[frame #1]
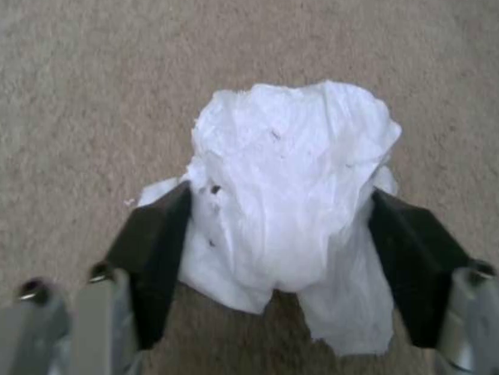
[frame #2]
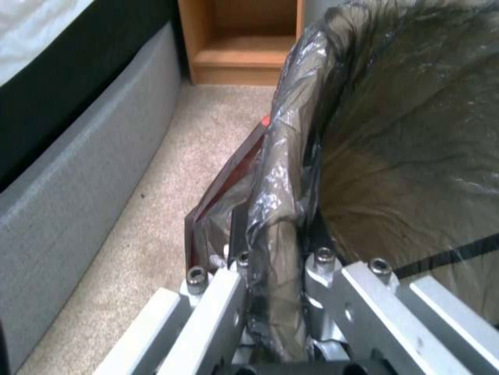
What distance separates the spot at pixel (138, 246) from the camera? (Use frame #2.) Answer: 22.6 inches.
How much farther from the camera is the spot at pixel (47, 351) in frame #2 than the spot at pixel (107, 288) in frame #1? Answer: 14.5 inches.
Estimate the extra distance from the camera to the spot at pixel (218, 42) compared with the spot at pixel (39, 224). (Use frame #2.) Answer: 24.5 inches.
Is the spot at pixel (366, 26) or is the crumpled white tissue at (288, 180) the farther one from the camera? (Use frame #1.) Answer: The spot at pixel (366, 26).
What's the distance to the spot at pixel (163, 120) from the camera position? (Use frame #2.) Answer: 31.3 inches.
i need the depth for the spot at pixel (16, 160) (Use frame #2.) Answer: 16.1 inches.
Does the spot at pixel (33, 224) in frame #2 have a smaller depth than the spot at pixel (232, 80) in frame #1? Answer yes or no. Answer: No.
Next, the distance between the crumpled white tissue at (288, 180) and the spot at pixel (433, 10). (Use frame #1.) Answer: 7.9 inches.
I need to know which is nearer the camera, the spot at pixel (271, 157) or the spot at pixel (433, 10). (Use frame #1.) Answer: The spot at pixel (271, 157).
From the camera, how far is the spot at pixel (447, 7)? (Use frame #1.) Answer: 9.4 inches.
